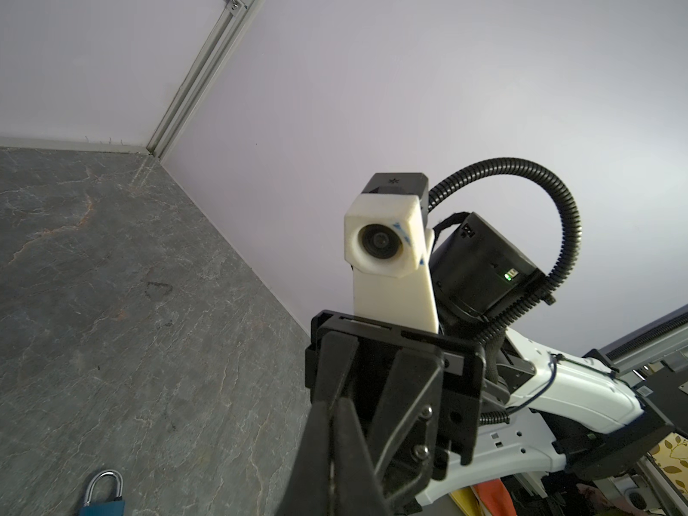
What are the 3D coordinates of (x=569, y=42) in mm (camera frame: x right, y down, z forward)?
(393, -355, 532)

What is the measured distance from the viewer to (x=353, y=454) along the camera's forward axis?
2.76 inches

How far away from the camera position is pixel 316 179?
2.172ft

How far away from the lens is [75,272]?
0.376m

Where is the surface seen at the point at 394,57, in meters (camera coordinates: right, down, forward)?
(0.097, -0.373, 0.579)

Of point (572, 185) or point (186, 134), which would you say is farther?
point (186, 134)

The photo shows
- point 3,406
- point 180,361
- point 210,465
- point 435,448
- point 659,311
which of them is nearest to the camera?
point 435,448

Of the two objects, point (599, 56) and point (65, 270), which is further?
point (599, 56)

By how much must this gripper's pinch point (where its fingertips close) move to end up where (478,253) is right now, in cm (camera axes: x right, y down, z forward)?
(9.8, -5.3, 11.0)

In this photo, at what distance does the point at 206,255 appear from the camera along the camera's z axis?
0.595 metres

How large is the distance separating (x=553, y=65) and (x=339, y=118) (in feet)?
1.304

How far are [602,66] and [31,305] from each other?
36.33 inches

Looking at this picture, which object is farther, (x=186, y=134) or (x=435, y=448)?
(x=186, y=134)

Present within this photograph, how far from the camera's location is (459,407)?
0.163 metres

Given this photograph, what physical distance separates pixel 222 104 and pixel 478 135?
564 millimetres

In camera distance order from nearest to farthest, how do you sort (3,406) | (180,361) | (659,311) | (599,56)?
1. (3,406)
2. (180,361)
3. (599,56)
4. (659,311)

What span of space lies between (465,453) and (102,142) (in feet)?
2.551

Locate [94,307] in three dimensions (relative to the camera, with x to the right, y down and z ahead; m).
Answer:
(-0.339, 0.062, 0.370)

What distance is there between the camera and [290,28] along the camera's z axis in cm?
59.3

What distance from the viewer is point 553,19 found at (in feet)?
1.730

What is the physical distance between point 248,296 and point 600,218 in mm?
722

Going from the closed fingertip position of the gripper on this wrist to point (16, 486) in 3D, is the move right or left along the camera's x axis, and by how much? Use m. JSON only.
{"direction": "left", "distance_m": 0.283}

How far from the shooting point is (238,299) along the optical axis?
588mm

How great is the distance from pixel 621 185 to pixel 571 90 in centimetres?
19.2

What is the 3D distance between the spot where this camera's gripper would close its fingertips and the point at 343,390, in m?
0.042

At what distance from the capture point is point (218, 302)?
541 mm

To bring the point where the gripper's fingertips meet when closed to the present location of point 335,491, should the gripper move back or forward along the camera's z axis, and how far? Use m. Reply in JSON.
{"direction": "back", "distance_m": 0.029}
